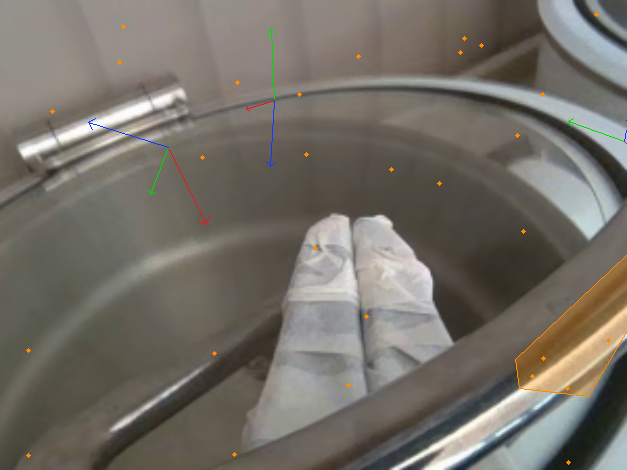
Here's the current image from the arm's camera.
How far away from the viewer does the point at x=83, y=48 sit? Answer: 390 mm.
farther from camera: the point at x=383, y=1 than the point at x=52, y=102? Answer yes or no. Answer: Yes.
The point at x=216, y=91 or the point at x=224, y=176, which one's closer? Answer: The point at x=224, y=176.
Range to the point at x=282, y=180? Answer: 374 mm.
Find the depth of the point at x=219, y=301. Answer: 380 mm.
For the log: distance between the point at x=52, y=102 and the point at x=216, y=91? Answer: 123 mm.
